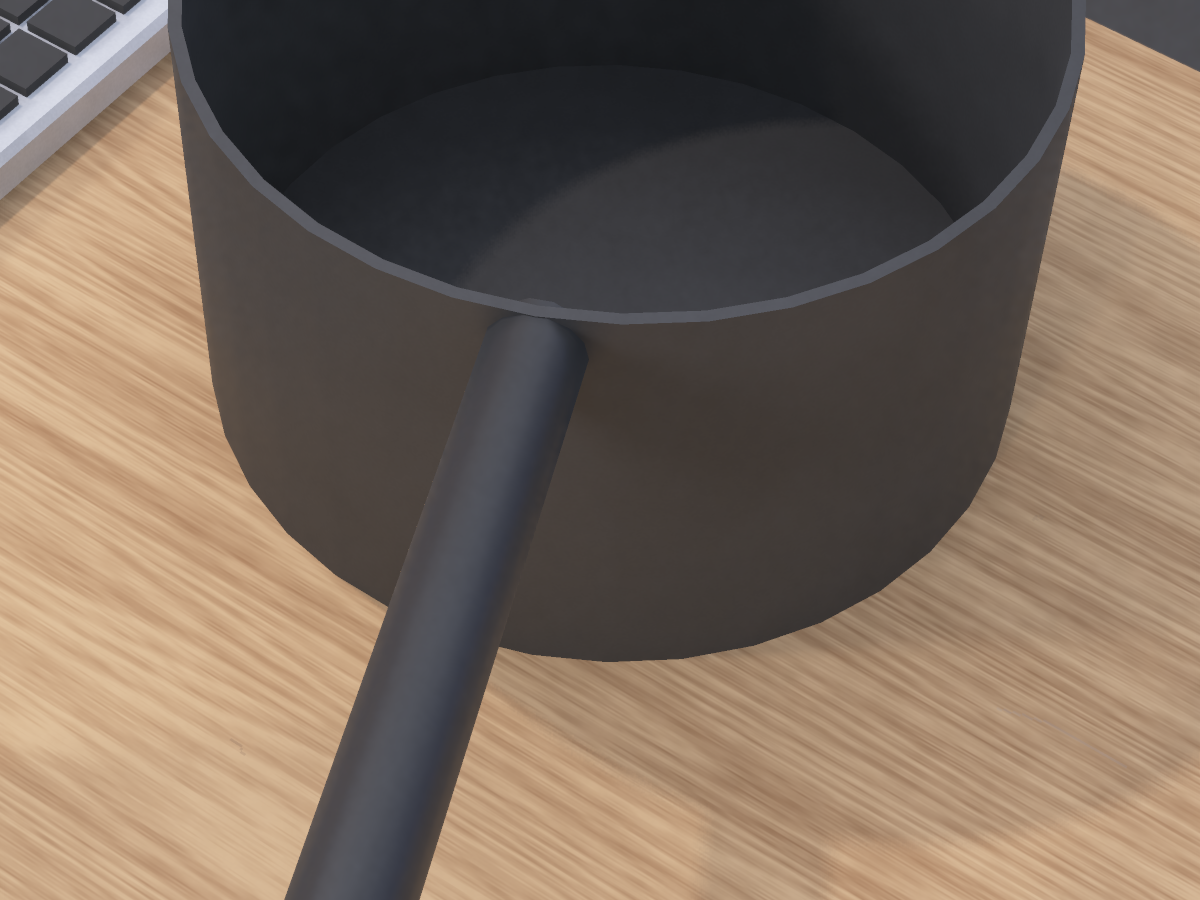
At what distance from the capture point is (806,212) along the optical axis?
88.4 centimetres

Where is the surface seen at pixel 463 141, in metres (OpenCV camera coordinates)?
(-0.035, -0.078, 0.897)

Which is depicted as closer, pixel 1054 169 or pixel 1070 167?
pixel 1054 169

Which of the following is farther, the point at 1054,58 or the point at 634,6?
the point at 634,6

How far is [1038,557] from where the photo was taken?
819mm

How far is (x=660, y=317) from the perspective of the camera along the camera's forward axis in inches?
27.88

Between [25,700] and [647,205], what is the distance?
207 millimetres

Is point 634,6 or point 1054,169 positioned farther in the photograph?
point 634,6

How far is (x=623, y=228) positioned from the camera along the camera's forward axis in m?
0.88

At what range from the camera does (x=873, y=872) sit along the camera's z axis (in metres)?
0.76

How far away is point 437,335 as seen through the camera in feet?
2.37

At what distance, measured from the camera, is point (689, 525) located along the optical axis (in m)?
0.76

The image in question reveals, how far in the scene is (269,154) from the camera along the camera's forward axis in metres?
0.87

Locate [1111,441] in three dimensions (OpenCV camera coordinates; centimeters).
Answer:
(12.2, -0.2, 84.3)

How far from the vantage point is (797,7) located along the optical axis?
2.911ft

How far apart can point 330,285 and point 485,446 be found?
0.07 metres

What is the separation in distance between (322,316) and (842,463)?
0.381 feet

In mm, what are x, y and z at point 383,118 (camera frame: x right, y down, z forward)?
(-55, -84, 902)

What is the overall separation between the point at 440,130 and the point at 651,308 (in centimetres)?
8.0

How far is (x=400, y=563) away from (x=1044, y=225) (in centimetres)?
16.1

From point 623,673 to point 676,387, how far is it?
9.5cm
